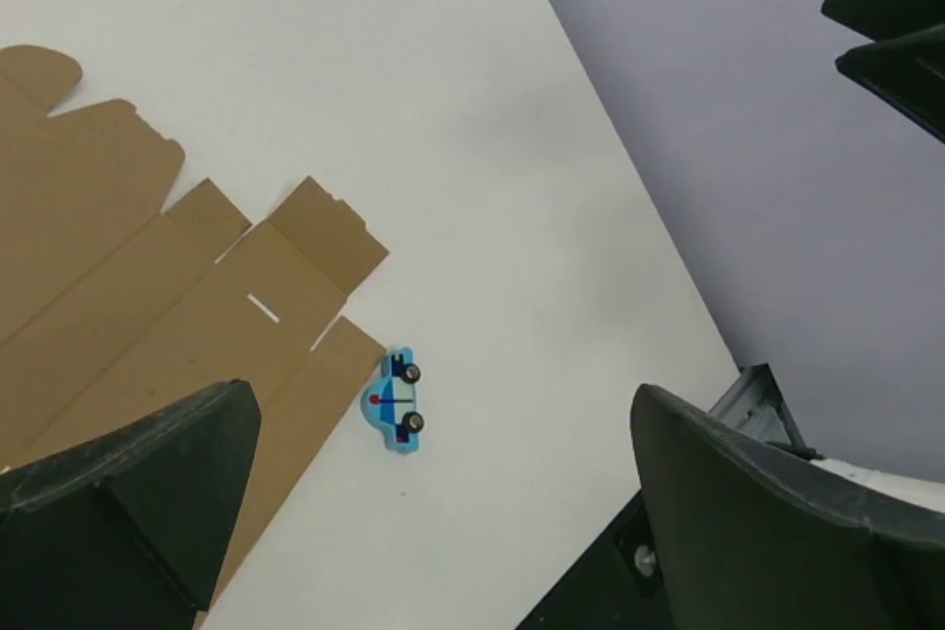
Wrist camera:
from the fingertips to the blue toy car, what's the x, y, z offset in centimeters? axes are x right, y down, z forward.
(-5.0, 4.3, 34.7)

